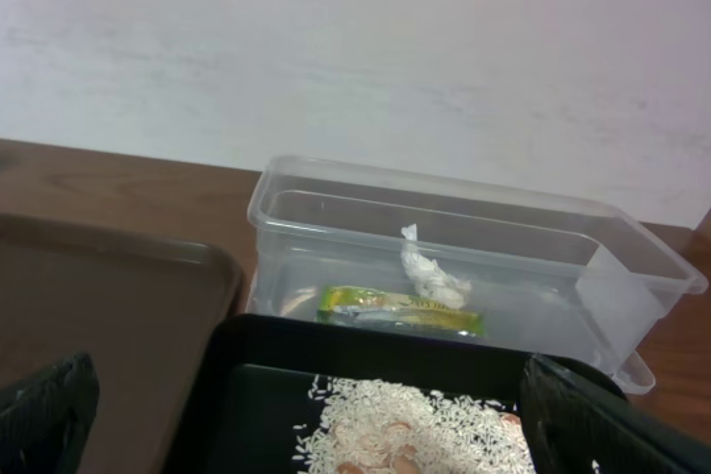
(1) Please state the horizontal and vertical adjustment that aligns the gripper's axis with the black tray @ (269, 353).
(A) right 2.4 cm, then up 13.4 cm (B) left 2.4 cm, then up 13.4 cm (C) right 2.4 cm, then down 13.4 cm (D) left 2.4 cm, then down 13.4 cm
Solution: D
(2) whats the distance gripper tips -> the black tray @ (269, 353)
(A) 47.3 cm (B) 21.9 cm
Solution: B
